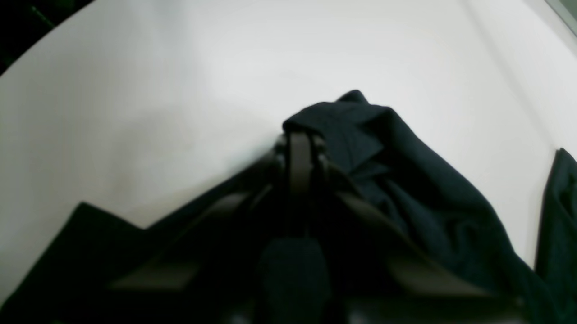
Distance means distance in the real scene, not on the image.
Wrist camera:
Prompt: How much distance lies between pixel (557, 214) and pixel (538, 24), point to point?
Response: Around 0.270 m.

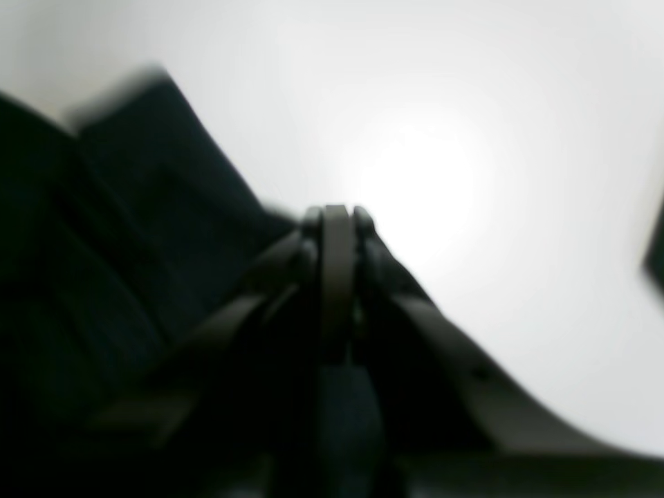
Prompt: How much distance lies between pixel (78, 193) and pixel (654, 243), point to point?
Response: Around 0.260 m.

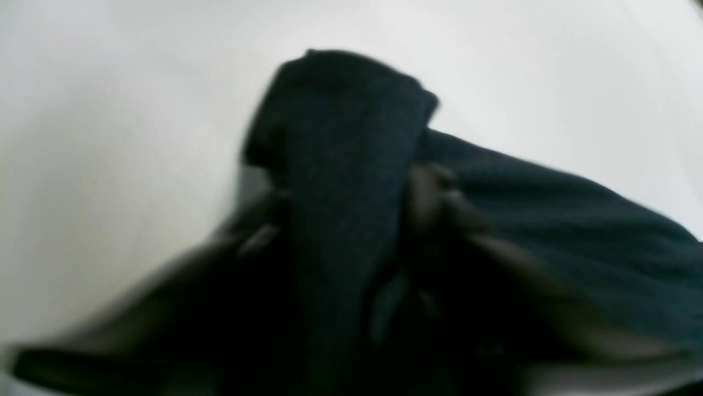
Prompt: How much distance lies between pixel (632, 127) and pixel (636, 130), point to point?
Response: Around 0.004 m.

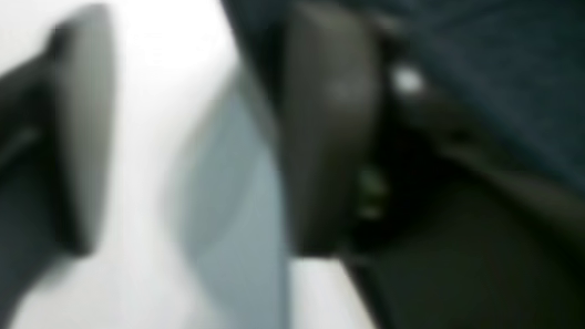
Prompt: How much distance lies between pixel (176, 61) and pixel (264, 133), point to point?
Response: Around 0.023 m.

